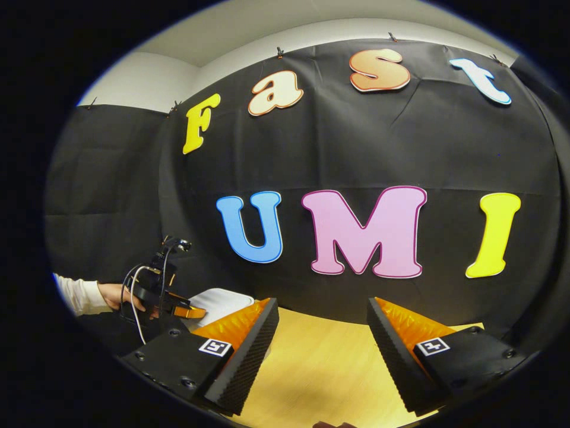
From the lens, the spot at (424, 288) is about 39.9 cm away.
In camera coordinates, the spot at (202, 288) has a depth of 82.9 cm.
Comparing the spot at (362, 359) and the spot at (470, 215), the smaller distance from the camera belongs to the spot at (470, 215).
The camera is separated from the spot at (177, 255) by 81.6 cm.
